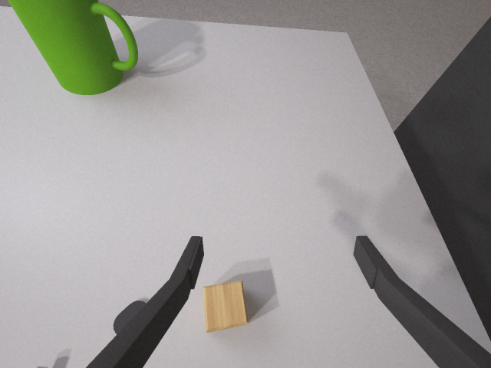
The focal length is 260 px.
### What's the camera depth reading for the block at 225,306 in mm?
197 mm

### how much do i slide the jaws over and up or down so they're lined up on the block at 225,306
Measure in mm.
35 mm to the left, 83 mm down

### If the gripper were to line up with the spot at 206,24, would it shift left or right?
left

